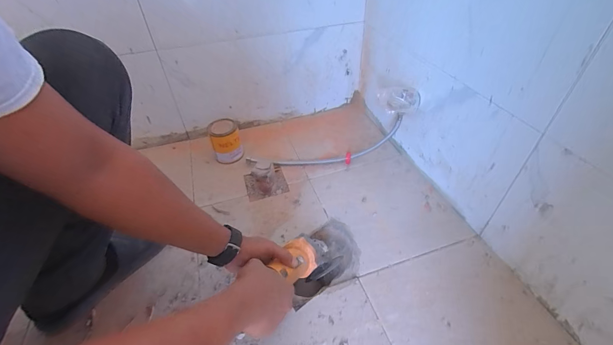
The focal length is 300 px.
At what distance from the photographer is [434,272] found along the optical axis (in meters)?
0.589

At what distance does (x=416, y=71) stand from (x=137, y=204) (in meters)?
0.656

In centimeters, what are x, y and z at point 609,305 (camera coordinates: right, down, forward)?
(43.9, 19.3, 43.0)

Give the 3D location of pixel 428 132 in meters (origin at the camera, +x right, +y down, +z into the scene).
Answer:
(0.295, -0.097, 0.717)

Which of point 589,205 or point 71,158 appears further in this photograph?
point 589,205

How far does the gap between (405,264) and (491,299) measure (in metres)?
0.159

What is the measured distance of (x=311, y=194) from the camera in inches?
29.71

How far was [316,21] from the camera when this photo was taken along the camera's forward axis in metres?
0.847

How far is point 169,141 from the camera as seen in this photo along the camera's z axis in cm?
94.3

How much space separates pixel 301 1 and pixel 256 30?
0.482 ft

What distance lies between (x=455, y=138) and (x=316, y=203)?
345 mm

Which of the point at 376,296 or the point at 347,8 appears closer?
the point at 376,296

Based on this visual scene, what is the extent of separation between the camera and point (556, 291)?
1.664ft

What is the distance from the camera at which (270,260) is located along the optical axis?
1.676ft

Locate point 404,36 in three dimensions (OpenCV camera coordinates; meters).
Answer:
(0.249, -0.346, 0.754)

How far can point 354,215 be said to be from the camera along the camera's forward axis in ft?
2.292

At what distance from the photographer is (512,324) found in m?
0.515

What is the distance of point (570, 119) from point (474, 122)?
0.169m

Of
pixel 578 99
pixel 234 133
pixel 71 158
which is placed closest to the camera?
pixel 71 158

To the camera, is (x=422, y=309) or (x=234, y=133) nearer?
(x=422, y=309)

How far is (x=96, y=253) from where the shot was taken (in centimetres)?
50.6

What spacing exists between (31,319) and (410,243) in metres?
0.707

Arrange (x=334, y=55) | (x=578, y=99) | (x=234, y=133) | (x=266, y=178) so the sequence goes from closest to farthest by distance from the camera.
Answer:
(x=578, y=99), (x=266, y=178), (x=234, y=133), (x=334, y=55)
